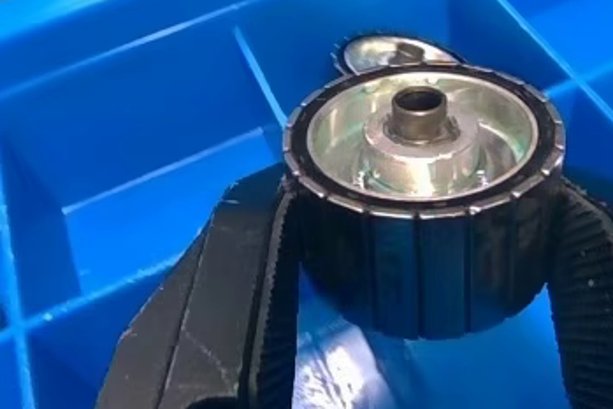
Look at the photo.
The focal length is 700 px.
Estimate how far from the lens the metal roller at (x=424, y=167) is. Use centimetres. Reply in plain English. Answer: The metal roller at (x=424, y=167) appears at a camera distance of 8.4 cm.
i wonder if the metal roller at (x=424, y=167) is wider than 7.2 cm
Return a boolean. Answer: False
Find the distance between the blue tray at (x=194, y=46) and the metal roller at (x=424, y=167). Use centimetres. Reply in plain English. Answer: Measured point to point, the blue tray at (x=194, y=46) and the metal roller at (x=424, y=167) are 8.4 cm apart.
